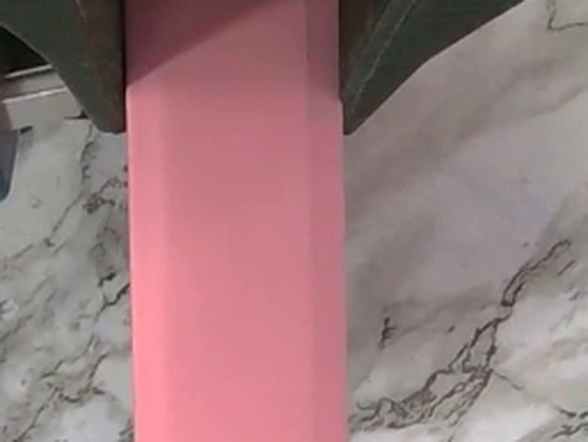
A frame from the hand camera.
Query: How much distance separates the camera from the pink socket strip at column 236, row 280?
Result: 121 millimeters
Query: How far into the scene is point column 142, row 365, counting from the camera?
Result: 123 millimeters
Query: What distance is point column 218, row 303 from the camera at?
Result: 121 millimeters
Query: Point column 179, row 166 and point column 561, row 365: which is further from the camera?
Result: point column 561, row 365
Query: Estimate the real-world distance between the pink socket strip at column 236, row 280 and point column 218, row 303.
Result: 4 millimeters
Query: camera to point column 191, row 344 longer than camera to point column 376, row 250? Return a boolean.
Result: false
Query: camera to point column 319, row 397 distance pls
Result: 124 millimeters
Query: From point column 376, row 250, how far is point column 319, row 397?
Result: 112 millimeters
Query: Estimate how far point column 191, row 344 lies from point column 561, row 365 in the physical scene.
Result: 122 millimeters
